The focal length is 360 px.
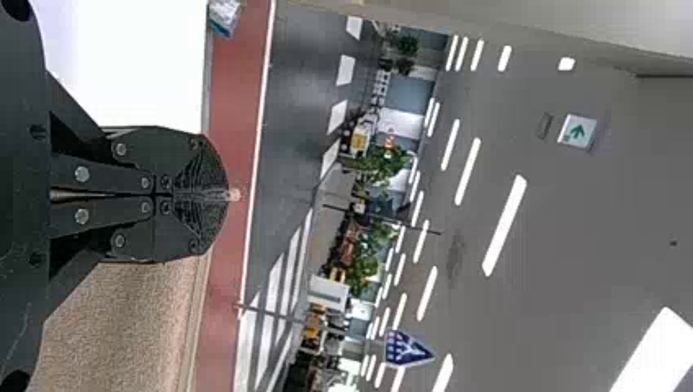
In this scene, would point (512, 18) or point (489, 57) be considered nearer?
point (512, 18)

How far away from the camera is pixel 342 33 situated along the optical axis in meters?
6.02

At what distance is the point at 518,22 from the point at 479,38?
2.202ft

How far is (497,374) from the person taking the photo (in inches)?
137.94

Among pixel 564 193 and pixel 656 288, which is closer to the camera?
pixel 656 288

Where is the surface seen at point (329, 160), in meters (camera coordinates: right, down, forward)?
(-0.397, -0.768, 8.106)

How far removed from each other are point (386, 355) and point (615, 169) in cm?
242.2

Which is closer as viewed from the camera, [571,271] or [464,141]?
[571,271]

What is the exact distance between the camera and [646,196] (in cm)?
213.3

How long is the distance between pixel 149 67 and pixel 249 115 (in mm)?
2538

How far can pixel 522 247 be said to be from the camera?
3.63 meters

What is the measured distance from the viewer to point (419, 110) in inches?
606.75

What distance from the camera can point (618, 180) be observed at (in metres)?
2.41

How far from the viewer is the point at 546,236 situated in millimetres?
3195

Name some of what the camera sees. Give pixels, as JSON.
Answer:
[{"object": "towel", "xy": [123, 325]}]

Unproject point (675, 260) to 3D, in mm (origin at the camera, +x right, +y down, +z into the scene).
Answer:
(1733, 348, 1847)

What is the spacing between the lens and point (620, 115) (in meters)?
2.55

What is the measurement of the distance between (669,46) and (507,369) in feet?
9.49
